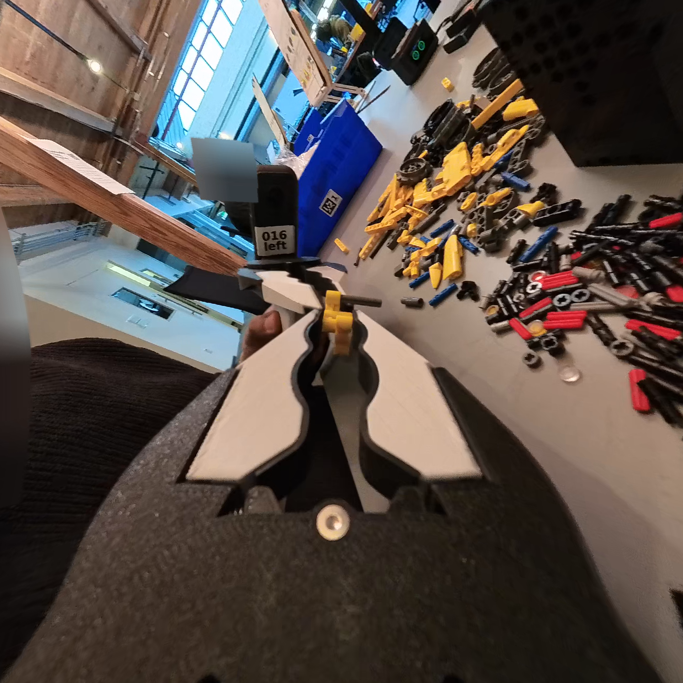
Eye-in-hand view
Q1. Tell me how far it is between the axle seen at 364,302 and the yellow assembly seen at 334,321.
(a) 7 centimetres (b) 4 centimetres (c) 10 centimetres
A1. (b)

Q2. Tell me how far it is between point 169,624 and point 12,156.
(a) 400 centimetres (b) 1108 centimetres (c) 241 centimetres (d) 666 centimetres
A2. (c)

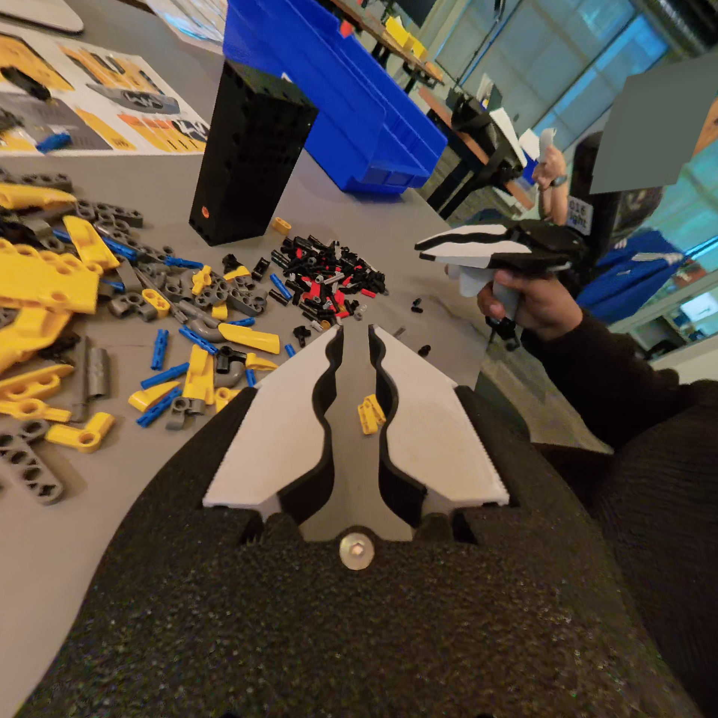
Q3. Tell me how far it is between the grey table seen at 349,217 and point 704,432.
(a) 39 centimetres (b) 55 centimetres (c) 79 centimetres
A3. (a)

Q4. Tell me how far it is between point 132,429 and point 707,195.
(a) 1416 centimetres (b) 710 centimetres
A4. (b)

